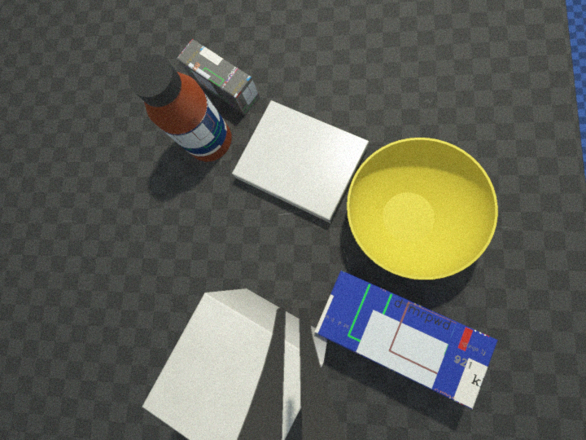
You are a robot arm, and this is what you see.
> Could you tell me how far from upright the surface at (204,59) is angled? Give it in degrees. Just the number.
90
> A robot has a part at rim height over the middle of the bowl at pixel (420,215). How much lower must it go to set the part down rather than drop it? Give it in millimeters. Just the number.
42
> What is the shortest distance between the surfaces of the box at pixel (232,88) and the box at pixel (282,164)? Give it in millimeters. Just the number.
18
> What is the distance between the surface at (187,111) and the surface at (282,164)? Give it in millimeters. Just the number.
87
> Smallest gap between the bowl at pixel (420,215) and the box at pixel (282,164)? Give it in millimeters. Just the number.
14
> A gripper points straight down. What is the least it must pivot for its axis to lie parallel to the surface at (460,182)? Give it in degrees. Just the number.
35
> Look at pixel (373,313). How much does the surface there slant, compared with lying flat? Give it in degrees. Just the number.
0
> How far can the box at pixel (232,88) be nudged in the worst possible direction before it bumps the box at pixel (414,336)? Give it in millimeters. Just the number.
167
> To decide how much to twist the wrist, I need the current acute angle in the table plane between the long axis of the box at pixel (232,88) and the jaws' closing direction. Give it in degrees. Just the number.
37
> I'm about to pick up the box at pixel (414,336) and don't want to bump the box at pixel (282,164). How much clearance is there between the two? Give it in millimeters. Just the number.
42
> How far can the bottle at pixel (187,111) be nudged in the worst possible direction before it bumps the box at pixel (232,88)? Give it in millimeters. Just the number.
16
